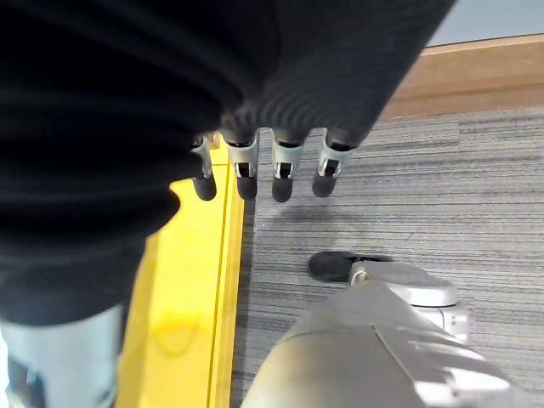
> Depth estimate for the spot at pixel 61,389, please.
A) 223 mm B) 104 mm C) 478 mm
B
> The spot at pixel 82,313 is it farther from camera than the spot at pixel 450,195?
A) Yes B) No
B
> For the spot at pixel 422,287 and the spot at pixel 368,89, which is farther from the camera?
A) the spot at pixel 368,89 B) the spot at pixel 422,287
B
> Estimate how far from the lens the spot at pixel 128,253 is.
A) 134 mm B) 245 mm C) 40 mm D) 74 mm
D
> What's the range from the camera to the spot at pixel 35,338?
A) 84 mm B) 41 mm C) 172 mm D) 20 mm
A
